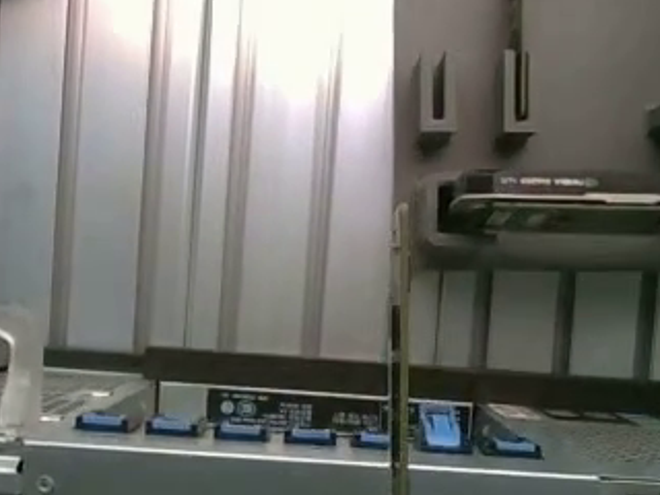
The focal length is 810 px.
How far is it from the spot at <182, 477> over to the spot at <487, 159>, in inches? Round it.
approx. 9 in
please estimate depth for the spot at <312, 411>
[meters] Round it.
approx. 0.36 m
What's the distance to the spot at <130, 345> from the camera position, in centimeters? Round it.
approx. 38 cm
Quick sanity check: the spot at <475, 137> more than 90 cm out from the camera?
nope
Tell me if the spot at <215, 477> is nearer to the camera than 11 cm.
nope
